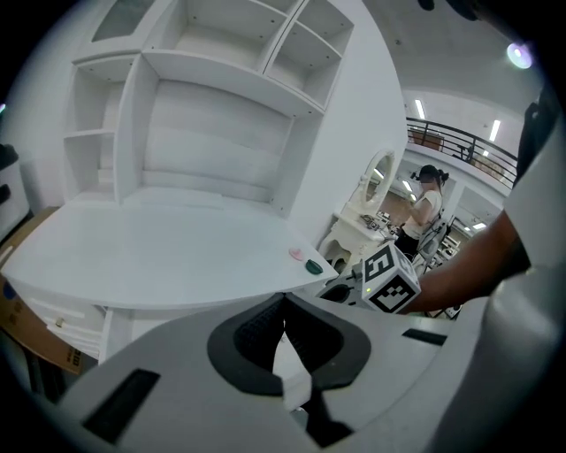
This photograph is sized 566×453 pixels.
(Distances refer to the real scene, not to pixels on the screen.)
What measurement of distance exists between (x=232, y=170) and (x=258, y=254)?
1.630 feet

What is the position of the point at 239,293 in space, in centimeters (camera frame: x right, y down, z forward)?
(-8.2, 12.8, 23.8)

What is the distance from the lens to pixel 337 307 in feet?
0.240

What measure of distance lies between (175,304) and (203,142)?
25.62 inches

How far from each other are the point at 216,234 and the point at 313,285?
313mm

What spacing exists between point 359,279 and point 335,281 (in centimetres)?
6.6

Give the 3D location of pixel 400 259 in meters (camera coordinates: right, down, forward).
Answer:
(0.160, 0.044, 0.143)

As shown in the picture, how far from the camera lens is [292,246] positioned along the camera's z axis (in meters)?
0.459

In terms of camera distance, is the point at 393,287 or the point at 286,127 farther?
the point at 286,127

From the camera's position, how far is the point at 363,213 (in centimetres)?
119.4

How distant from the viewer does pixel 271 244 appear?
1.398 ft

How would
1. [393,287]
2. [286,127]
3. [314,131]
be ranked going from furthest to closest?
[286,127] > [314,131] > [393,287]

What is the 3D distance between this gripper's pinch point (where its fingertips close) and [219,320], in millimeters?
66

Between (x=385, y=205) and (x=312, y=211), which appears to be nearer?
(x=312, y=211)

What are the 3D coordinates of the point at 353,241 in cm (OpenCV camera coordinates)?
(61.4, 11.7, 106.5)

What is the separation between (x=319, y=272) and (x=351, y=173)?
1055 millimetres

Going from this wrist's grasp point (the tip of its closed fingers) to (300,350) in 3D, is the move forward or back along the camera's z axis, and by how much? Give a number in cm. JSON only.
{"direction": "back", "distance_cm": 3.5}

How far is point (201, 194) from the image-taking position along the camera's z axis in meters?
0.566

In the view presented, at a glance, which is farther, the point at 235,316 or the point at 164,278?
the point at 164,278

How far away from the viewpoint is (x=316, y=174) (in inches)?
35.44

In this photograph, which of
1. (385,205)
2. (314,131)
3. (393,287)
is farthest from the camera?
(385,205)

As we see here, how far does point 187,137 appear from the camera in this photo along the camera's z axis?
46.3 centimetres

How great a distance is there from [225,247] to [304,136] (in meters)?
0.583

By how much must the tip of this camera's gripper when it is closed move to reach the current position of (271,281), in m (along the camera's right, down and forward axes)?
(-0.032, 0.071, 0.183)

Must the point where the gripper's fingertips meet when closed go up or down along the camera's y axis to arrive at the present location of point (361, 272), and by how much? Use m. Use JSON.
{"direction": "down", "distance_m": 0.022}

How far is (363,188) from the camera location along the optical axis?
1197 mm

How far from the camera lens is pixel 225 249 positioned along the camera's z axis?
1.101 feet
